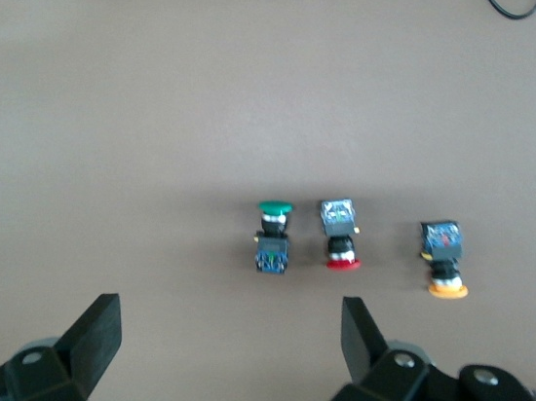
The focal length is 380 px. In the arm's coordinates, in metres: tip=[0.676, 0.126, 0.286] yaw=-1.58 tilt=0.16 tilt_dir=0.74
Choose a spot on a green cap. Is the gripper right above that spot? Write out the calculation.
Green cap: at (273, 206)
Spot straight below the gripper: (274, 223)
Error right in the image: about -0.001 m
Error up in the image: about 0.019 m
Image right, in the arm's axes = (cos(yaw), sin(yaw)) = (cos(-1.58), sin(-1.58)) = (-0.009, -1.000)
Image up, in the arm's axes = (-sin(yaw), cos(yaw)) = (1.000, -0.009)
Move = error right * image right + error up * image up = -0.001 * (-0.009, -1.000) + 0.019 * (1.000, -0.009) = (0.019, 0.001) m
New position = tip + move = (0.676, 0.126) + (0.019, 0.001) = (0.695, 0.127) m
Length of the move = sqrt(0.019^2 + 0.001^2) = 0.019 m
Lined up (within 0.02 m)? 0.019 < 0.02, so yes
